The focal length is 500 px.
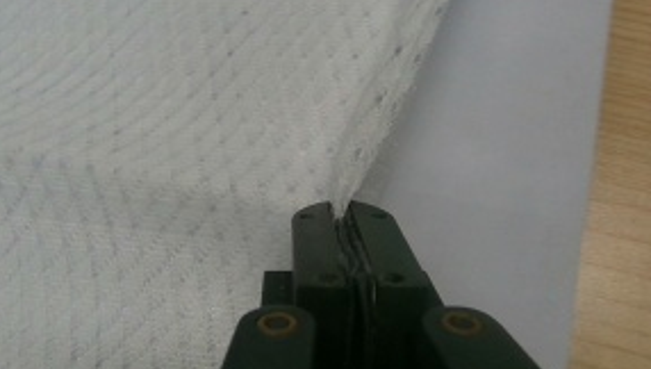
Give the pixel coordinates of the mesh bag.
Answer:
[101, 149]

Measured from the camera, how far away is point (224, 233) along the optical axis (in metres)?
0.12

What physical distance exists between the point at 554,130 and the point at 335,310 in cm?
10.1

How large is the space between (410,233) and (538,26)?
8.0cm

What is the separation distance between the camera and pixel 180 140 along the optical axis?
0.13m

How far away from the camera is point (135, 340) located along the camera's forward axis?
0.340 ft

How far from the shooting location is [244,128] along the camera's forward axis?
13.0 cm

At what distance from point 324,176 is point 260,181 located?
0.051ft

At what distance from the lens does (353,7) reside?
0.485ft

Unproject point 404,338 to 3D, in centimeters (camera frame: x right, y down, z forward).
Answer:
(1.2, 2.3, 7.4)

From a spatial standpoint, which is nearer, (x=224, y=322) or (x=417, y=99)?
(x=224, y=322)

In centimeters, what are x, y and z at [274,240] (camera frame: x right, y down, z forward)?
(-1.2, 1.3, 11.4)

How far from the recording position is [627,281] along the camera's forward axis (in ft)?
0.46

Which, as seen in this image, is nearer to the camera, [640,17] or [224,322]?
[224,322]

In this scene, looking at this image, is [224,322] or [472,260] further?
[472,260]

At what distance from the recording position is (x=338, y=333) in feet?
0.25

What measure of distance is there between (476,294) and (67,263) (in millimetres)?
105

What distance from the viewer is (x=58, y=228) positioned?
4.71 inches
